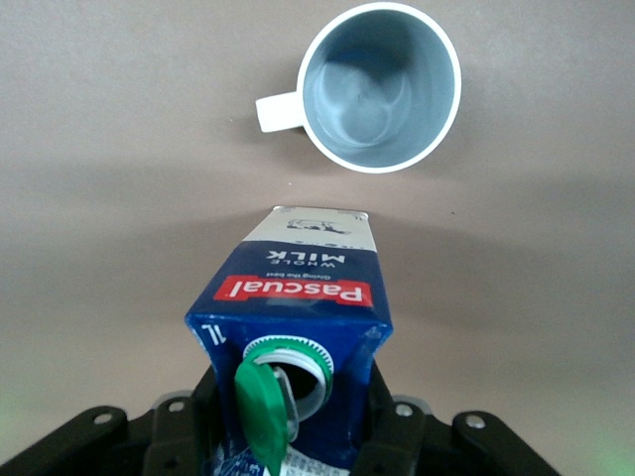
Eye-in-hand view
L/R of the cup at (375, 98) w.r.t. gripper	Right.
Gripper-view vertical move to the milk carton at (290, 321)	Up.
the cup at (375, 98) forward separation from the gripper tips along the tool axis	0.13 m.
